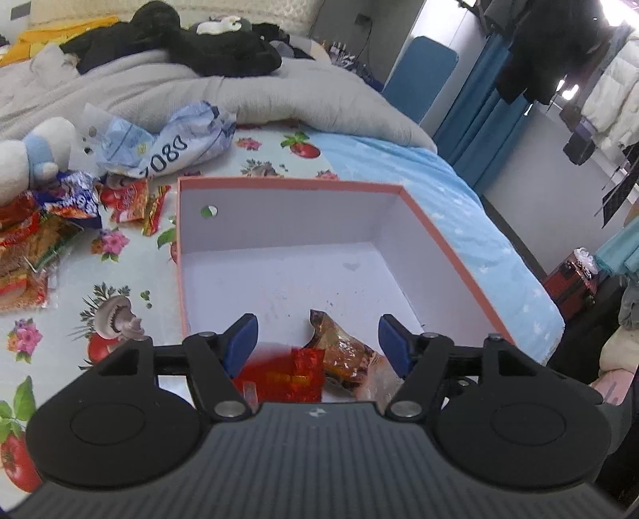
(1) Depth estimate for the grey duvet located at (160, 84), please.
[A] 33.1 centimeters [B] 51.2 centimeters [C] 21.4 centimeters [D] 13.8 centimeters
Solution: B
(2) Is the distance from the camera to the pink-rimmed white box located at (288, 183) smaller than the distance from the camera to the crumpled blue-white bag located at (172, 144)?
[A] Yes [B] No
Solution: A
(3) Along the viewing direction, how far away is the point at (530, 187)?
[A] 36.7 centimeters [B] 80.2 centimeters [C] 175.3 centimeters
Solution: C
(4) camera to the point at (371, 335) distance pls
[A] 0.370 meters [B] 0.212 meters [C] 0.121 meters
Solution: A
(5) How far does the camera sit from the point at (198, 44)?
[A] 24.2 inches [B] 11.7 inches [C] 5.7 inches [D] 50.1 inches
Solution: A
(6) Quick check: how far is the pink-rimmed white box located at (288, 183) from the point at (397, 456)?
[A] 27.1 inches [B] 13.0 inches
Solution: B
